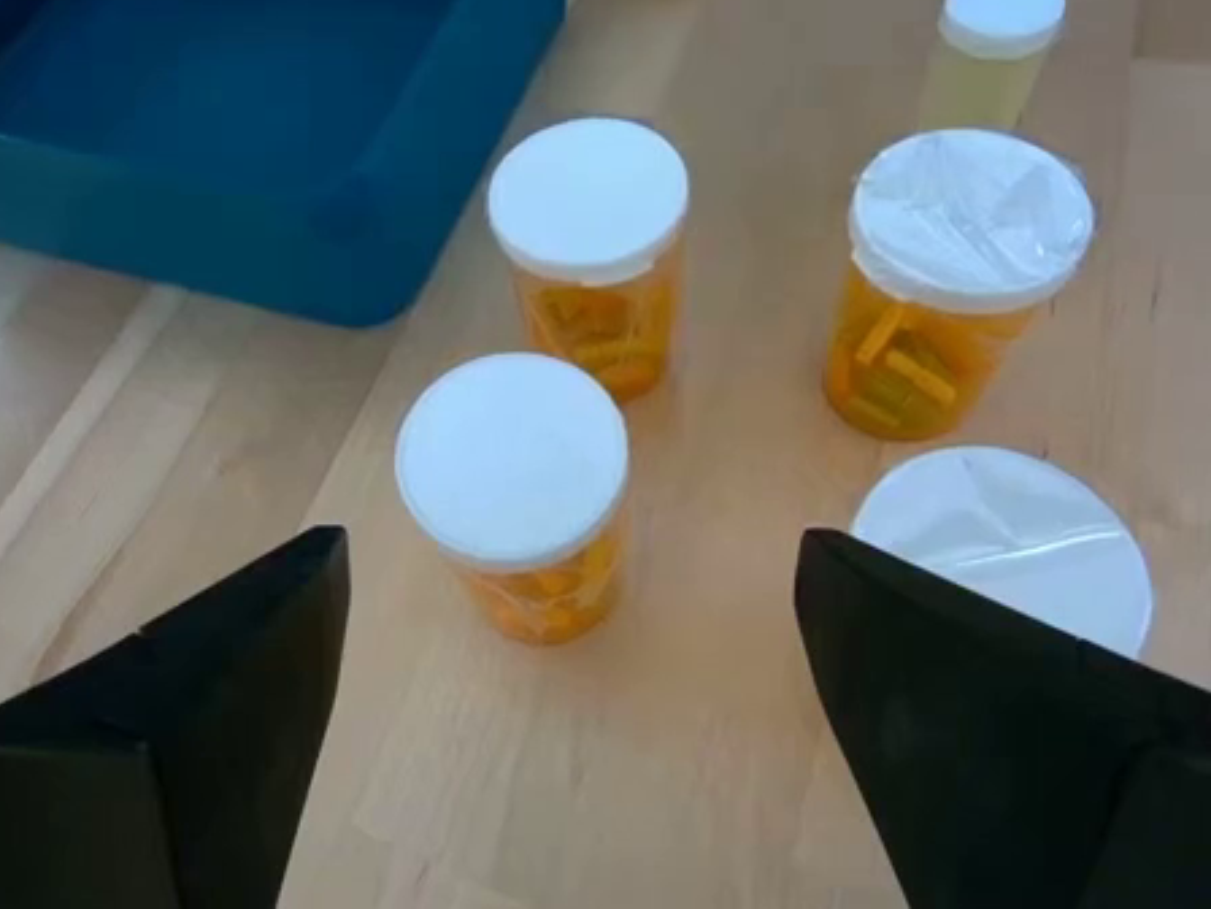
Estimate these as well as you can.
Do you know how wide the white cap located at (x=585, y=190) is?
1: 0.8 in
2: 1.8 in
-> 2: 1.8 in
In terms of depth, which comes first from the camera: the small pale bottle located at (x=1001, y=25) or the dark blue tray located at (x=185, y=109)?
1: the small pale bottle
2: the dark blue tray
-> 1: the small pale bottle
